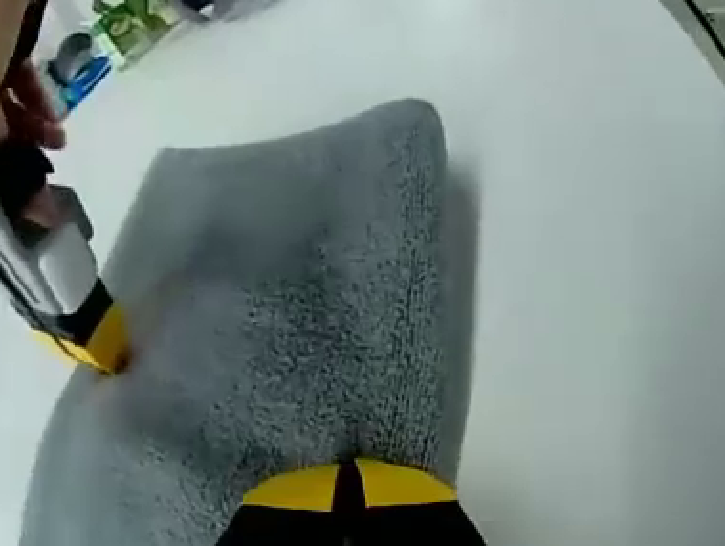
Question: As seen in the photo, which lies farther from the camera: pixel <555, 409> or pixel <605, 190>?
Answer: Pixel <605, 190>.

Question: Which is farther out, pixel <257, 433> or pixel <289, 75>?
Answer: Pixel <289, 75>.

Question: Quick one: pixel <620, 209> nearer the lens than pixel <458, 148>?
Answer: Yes.

Question: From this vantage point, how far off is pixel <483, 209>? No need to be exact.
Answer: 159 mm.

